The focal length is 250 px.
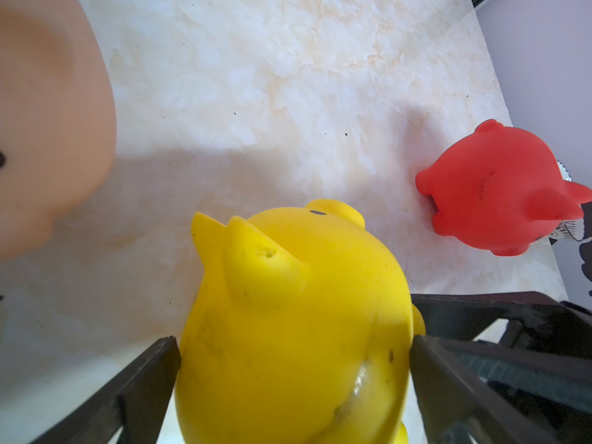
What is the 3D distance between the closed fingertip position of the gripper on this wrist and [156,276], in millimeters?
92

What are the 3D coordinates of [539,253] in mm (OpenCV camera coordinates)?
(417, 50, 436)

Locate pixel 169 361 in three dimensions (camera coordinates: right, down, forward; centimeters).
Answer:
(-4.6, 4.7, 9.0)

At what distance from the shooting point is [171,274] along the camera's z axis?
14.5 centimetres

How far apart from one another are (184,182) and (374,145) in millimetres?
192

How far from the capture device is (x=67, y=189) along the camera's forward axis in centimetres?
7.8

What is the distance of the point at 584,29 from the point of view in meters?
0.436

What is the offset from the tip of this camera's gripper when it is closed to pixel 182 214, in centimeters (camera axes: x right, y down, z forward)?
(-6.9, -5.2, 5.6)

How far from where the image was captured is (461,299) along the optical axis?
147 mm

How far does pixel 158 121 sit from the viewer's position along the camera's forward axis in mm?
154

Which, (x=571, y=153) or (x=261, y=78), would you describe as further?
(x=571, y=153)

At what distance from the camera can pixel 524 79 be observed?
0.501m

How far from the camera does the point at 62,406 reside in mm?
115

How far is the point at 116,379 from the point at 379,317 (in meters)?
0.081

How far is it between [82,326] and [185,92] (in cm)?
14.2

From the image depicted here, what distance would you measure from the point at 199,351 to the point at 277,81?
19.8cm

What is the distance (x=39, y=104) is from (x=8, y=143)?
0.038ft

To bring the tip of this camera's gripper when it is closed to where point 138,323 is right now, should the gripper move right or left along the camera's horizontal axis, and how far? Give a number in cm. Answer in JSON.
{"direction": "left", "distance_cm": 8.3}

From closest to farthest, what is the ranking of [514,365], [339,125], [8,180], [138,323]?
[8,180] < [514,365] < [138,323] < [339,125]

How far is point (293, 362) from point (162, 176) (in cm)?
12.9

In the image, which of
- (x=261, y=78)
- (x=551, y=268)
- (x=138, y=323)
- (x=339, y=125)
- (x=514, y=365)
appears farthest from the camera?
(x=551, y=268)

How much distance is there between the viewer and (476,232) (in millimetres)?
243

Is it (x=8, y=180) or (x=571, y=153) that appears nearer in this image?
(x=8, y=180)

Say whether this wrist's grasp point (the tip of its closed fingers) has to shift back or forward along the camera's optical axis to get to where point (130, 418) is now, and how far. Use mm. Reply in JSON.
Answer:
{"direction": "back", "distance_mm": 24}

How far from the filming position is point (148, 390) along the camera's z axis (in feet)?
0.260

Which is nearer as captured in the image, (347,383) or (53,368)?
(347,383)

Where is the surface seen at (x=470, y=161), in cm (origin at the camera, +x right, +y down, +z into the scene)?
(16.4, -5.4, 23.5)
